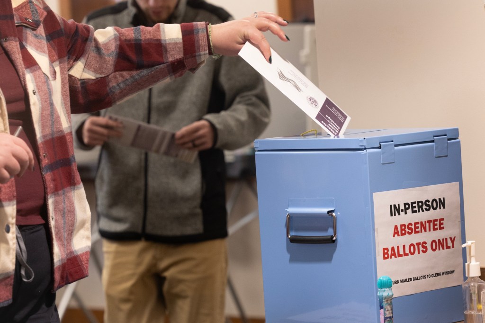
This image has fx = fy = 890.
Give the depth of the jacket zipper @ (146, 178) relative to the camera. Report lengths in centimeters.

257.1cm

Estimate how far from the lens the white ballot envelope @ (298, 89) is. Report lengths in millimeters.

1593mm

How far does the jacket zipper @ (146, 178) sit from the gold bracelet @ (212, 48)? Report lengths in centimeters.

90.9cm

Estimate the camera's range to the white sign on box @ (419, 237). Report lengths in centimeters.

158.3cm

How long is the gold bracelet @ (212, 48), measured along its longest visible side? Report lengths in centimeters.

7.4cm

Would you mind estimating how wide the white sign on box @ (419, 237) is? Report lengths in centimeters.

18.7cm

